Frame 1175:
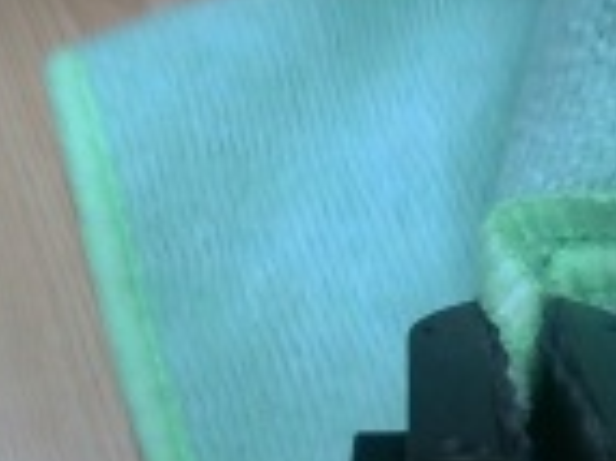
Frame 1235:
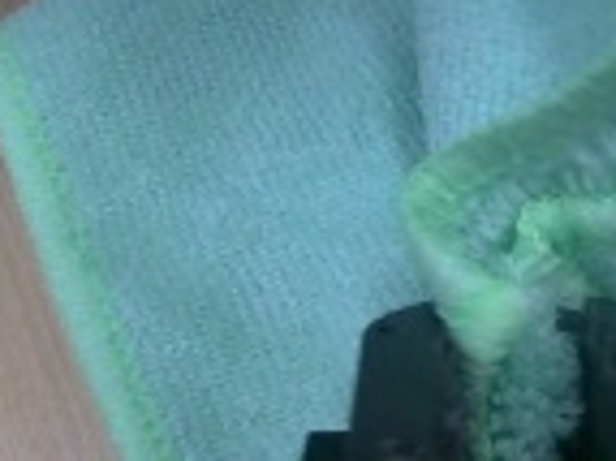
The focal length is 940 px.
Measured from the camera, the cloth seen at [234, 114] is 5.8 inches away.
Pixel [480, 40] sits 4.7 inches from the camera.
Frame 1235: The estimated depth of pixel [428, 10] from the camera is 5.0 inches.
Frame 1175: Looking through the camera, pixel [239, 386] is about 5.4 inches away.
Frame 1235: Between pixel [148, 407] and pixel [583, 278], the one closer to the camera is pixel [583, 278].
